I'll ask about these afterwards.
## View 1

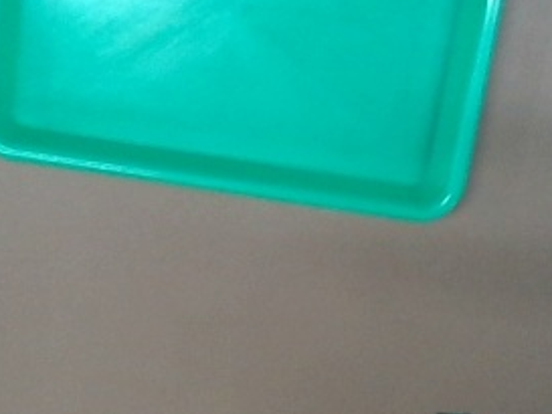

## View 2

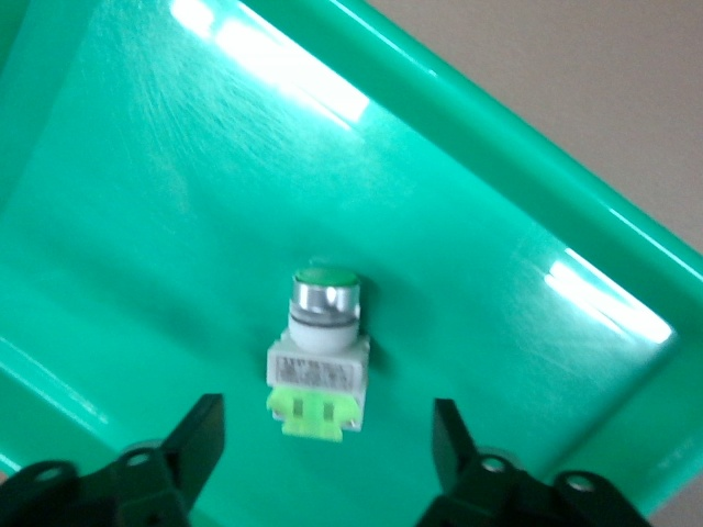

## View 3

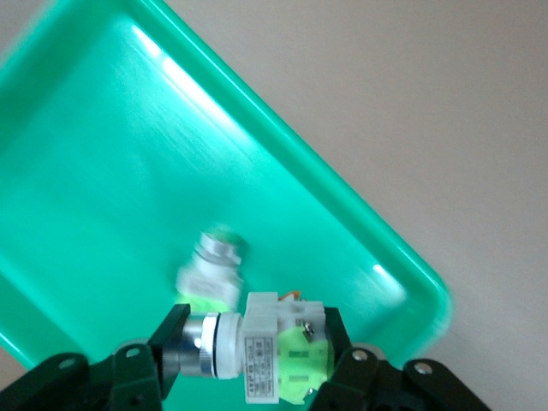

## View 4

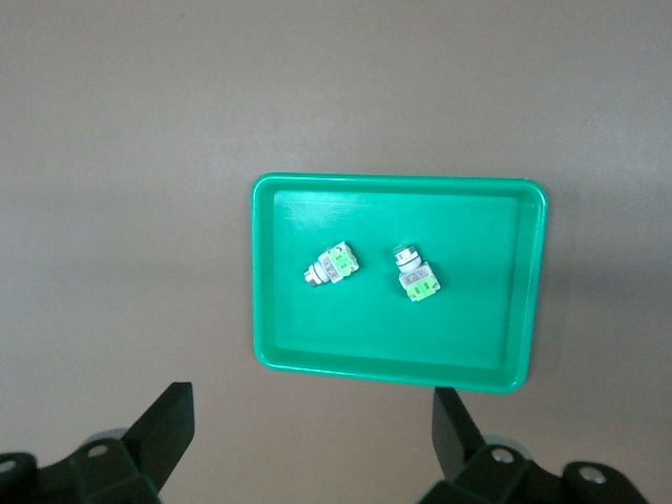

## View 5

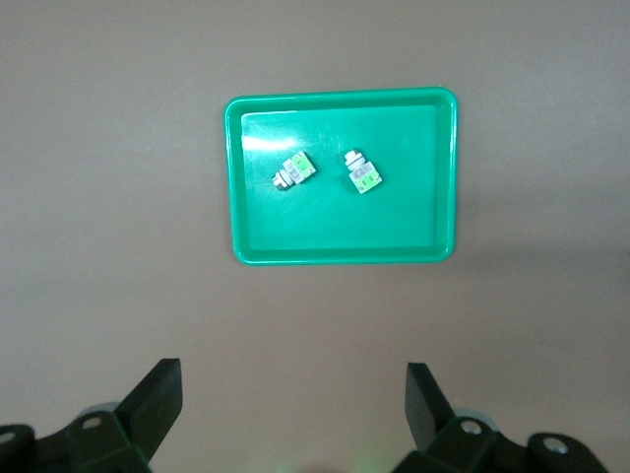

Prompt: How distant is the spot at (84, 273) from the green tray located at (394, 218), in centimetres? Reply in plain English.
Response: A string stretched from the green tray located at (394, 218) to the spot at (84, 273) would measure 52.2 cm.

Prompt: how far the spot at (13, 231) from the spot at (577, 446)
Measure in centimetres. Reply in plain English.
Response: The spot at (577, 446) lies at a distance from the spot at (13, 231) of about 78.7 cm.

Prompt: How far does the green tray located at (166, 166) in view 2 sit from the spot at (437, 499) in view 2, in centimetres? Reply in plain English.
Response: The actual distance between the spot at (437, 499) in view 2 and the green tray located at (166, 166) in view 2 is close to 15.8 cm.

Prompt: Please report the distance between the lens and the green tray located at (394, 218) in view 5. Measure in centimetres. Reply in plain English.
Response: From where the picture was taken, the green tray located at (394, 218) in view 5 is about 59.1 cm away.

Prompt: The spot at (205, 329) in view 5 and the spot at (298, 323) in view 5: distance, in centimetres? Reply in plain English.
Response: The distance separating the spot at (205, 329) in view 5 and the spot at (298, 323) in view 5 is roughly 16.0 cm.

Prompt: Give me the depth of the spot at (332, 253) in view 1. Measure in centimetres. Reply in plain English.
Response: Looking through the camera, the spot at (332, 253) in view 1 is about 56.8 cm away.

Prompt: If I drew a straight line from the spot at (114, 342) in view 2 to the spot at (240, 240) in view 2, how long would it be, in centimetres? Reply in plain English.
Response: In the real scene, the spot at (114, 342) in view 2 and the spot at (240, 240) in view 2 are separated by 8.2 cm, point to point.

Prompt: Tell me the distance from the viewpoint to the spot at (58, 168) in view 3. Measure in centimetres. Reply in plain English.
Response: The spot at (58, 168) in view 3 has a depth from the camera of 24.2 cm.

